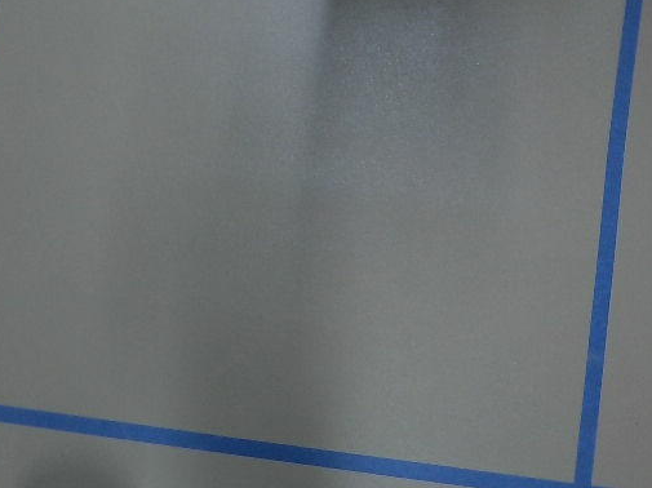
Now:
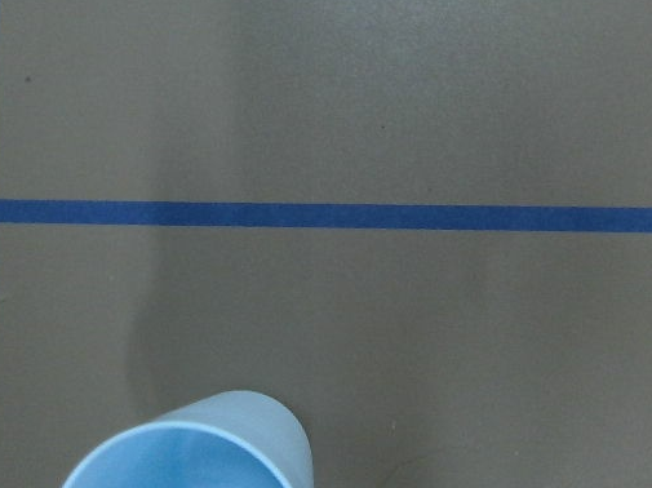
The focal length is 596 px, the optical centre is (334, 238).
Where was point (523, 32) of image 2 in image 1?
[309, 322]
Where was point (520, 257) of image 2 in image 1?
[289, 479]
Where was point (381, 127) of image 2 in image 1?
[205, 376]
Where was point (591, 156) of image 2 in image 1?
[344, 414]
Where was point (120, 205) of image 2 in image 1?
[15, 409]
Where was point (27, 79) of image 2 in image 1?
out of view
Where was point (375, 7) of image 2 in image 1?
[211, 291]
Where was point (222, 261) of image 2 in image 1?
[82, 458]
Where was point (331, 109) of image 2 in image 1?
[172, 358]
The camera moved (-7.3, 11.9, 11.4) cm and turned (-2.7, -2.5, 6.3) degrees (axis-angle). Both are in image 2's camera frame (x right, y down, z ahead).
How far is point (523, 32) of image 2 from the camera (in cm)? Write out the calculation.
Match in image 1: (309, 322)
Lens distortion: small
Corrected for the turn = (309, 322) rotated by (2.7, 2.5, -6.3) degrees = (343, 294)
Shift in y = 294 - 32 = 262 px
Pixels from centre = 294 - 238 = 56 px
Depth = (focal length * move down - pixels from centre * move ahead) / shift = (596 * 11.9 - 56 * 11.4) / 262 = (7092.4 - 638.4) / 262 = 6454 / 262 = 24.6 cm
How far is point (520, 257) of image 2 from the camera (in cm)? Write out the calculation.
Match in image 1: (289, 479)
Lens distortion: small
Corrected for the turn = (289, 479) rotated by (2.7, 2.5, -6.3) degrees = (340, 449)
Shift in y = 449 - 257 = 192 px
Pixels from centre = 449 - 238 = 211 px
Depth = (focal length * move down - pixels from centre * move ahead) / shift = (596 * 11.9 - 211 * 11.4) / 192 = (7092.4 - 2405.4) / 192 = 4687 / 192 = 24.4 cm
